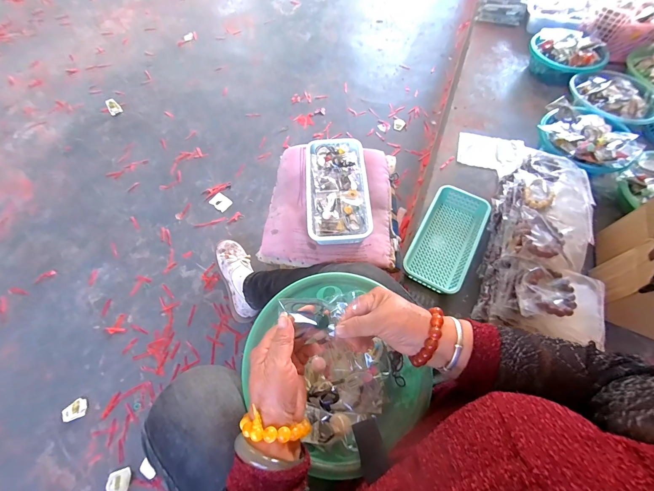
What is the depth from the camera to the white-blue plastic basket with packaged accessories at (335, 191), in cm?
66.6
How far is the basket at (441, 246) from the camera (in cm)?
71.5
